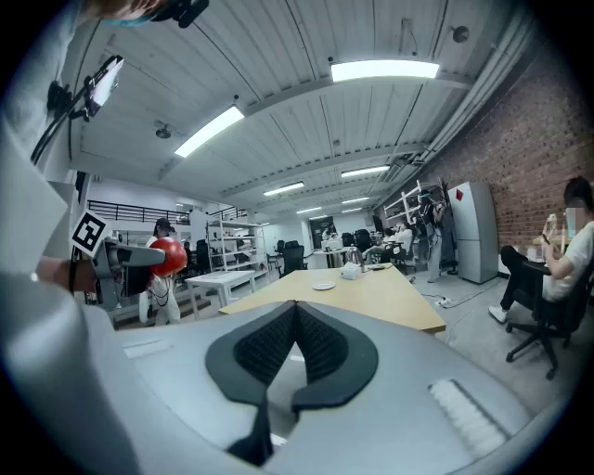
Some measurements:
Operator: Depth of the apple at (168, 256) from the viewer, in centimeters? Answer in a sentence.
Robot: The range from the camera to the apple at (168, 256) is 19.4 cm.
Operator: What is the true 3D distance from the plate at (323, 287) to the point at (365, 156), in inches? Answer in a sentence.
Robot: Taking depth into account, the plate at (323, 287) and the point at (365, 156) are 121.0 in apart.
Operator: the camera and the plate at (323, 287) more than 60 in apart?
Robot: no
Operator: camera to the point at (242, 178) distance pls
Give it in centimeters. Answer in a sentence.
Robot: The point at (242, 178) is at a depth of 339.8 cm.
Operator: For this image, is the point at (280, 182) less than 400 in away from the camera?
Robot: yes
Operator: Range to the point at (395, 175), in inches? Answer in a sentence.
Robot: The camera sees the point at (395, 175) at a depth of 139.6 in.
